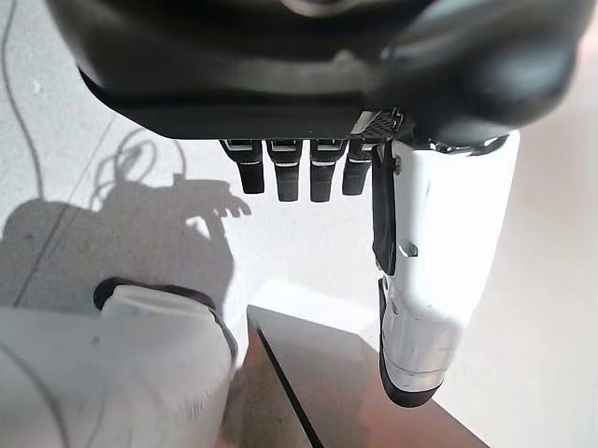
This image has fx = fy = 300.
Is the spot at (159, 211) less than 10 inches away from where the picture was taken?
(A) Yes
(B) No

B

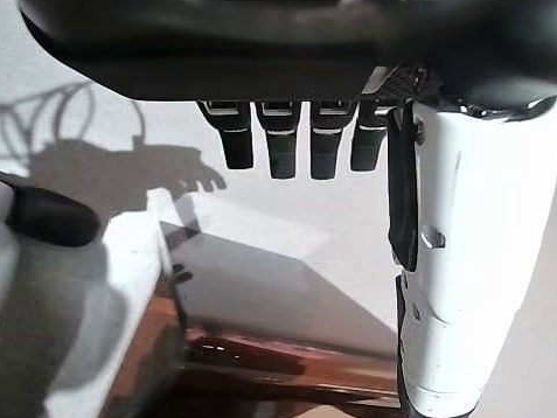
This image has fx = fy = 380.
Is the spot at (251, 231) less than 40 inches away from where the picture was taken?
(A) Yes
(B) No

A

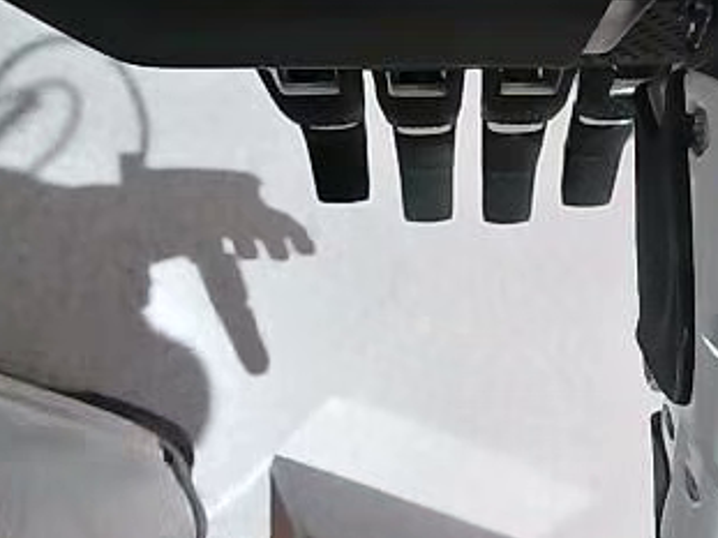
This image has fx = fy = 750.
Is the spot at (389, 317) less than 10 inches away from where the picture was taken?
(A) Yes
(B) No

B

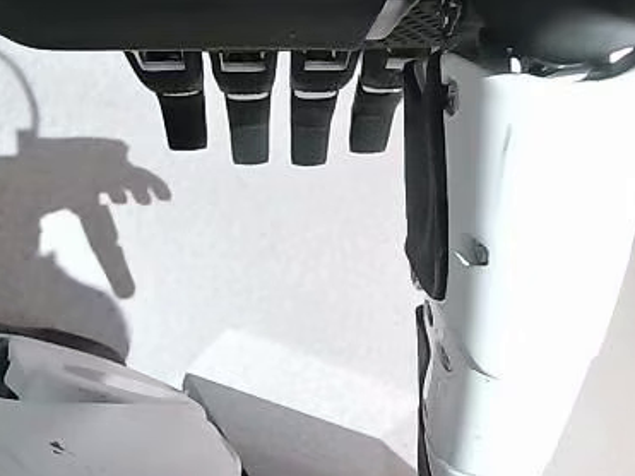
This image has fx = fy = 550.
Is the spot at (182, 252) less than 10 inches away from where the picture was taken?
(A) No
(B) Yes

A

